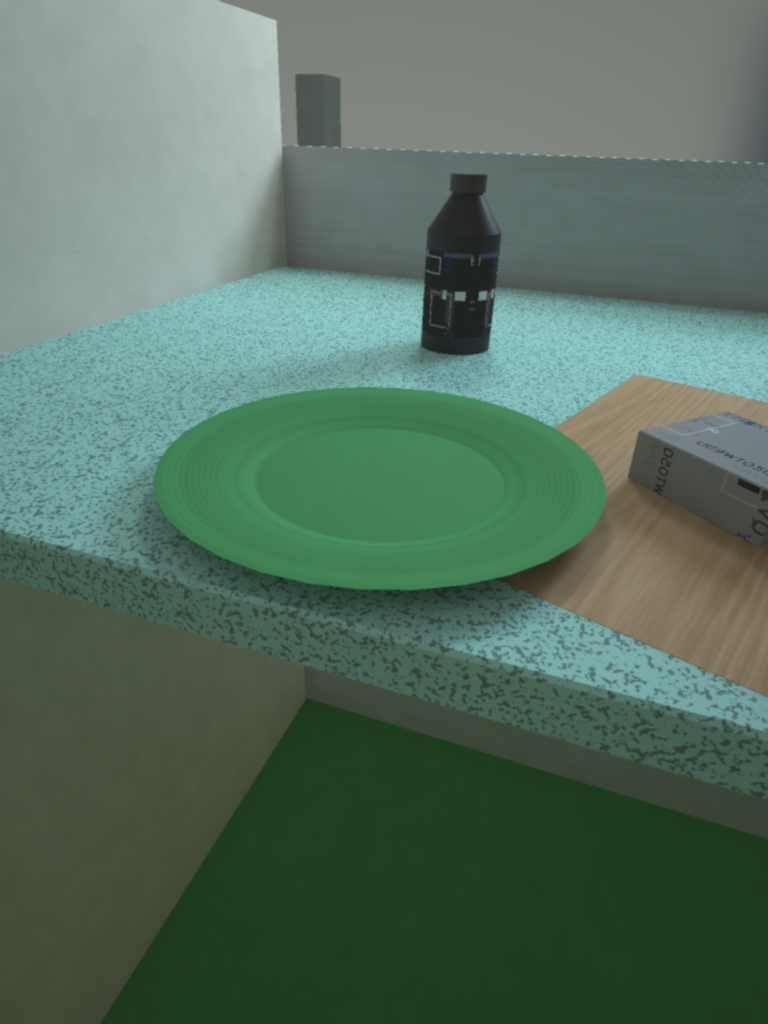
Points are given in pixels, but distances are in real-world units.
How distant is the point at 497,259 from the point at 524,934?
0.973 m

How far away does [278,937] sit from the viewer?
3.192 feet

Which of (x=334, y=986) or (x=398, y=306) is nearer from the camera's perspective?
(x=398, y=306)

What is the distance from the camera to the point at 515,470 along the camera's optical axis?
0.355 m

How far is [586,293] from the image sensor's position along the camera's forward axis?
82.9 cm

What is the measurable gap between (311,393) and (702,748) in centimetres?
30.9

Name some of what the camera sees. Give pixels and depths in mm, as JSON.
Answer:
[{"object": "plate", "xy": [379, 488], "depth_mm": 338}]

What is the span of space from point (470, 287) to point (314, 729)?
1.024 metres

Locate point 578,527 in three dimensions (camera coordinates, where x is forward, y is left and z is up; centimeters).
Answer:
(29.0, -8.8, -0.7)

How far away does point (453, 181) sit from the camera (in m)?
0.522

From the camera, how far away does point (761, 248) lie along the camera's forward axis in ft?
2.438

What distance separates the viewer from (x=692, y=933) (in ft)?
3.265

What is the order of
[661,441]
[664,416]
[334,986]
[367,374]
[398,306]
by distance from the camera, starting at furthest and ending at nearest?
[334,986]
[398,306]
[367,374]
[664,416]
[661,441]

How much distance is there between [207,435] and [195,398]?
0.331 feet

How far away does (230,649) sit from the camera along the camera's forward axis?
1.016m

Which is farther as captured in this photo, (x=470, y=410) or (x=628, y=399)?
(x=628, y=399)

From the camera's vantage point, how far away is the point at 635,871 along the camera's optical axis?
1078mm

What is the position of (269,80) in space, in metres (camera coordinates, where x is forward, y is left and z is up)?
(0.814, 0.145, 0.545)
